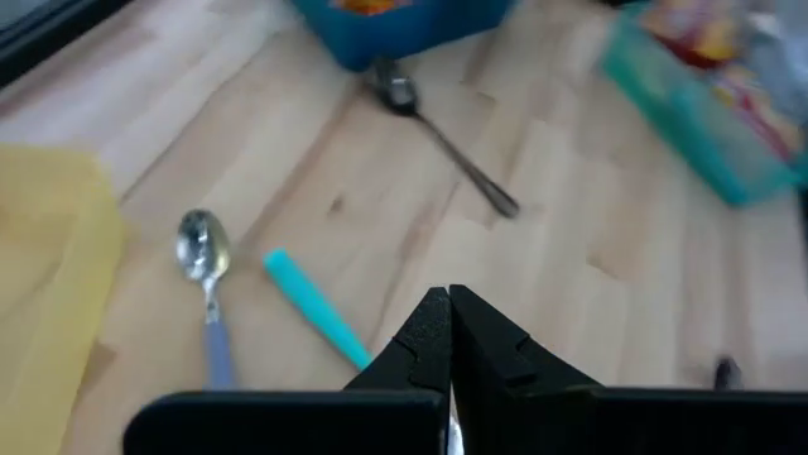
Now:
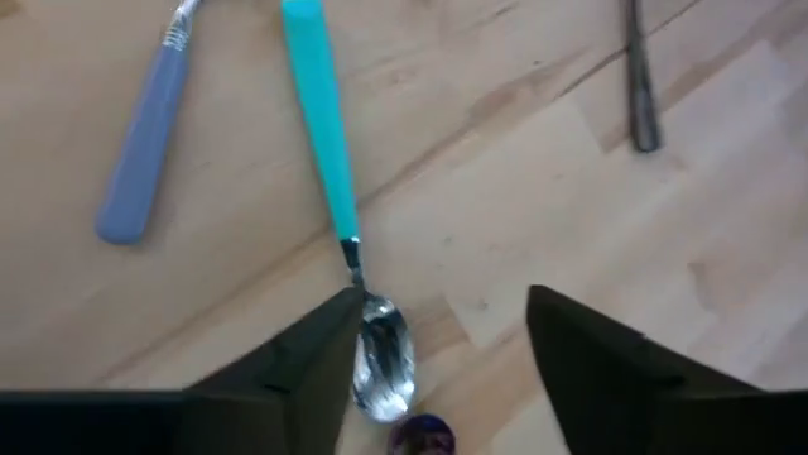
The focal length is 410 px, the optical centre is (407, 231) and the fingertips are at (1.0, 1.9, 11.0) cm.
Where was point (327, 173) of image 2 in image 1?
[338, 342]
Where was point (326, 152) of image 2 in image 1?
[330, 327]
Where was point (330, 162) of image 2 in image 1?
[335, 331]
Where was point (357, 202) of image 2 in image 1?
[366, 346]
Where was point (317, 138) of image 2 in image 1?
[320, 322]
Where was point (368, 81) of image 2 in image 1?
[330, 273]
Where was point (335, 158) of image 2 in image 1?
[337, 327]
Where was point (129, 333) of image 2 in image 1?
out of view
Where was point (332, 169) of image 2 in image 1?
[339, 335]
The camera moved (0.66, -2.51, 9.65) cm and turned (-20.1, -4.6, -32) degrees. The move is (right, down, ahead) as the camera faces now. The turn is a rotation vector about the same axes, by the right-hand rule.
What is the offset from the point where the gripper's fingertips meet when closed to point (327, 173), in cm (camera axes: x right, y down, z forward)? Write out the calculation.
Match in image 1: (338, 342)
Lens distortion: small
With the camera's turn undone = (338, 342) rotated by (20.1, 4.6, 32) degrees = (363, 159)
Disparity in x = 363 - 327 = 36 px
Pixels from centre = 363 - 407 = -44 px
Depth = (focal length * move right - pixels from centre * move ahead) / disparity = (410 * 0.66 - (-44) * 9.65) / 36 = (270.6 - (-424.6)) / 36 = 695.2 / 36 = 19.3 cm
Right of the camera = (x - centre x) * depth / focal length = (327 - 407) * 19.3 / 410 = -3.8 cm
Down from the camera = (y - centre y) * depth / focal length = (173 - 231) * 19.3 / 410 = -2.7 cm
Offset = (right, down, depth) - fingertips = (-3.8, -2.7, 19.3) - (1.0, 1.9, 11.0) = (-4.8, -4.6, 8.3) cm
Would closing now pinch that exact spot? no
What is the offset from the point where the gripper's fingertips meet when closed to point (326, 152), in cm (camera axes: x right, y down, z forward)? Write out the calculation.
Match in image 1: (330, 327)
Lens distortion: small
With the camera's turn undone = (330, 327) rotated by (20.1, 4.6, 32) degrees = (363, 143)
Disparity in x = 363 - 326 = 37 px
Pixels from centre = 363 - 407 = -44 px
Depth = (focal length * move right - pixels from centre * move ahead) / disparity = (410 * 0.66 - (-44) * 9.65) / 37 = (270.6 - (-424.6)) / 37 = 695.2 / 37 = 18.8 cm
Right of the camera = (x - centre x) * depth / focal length = (326 - 407) * 18.8 / 410 = -3.7 cm
Down from the camera = (y - centre y) * depth / focal length = (152 - 231) * 18.8 / 410 = -3.6 cm
Offset = (right, down, depth) - fingertips = (-3.7, -3.6, 18.8) - (1.0, 1.9, 11.0) = (-4.7, -5.5, 7.8) cm
Would closing now pinch that exact spot? no
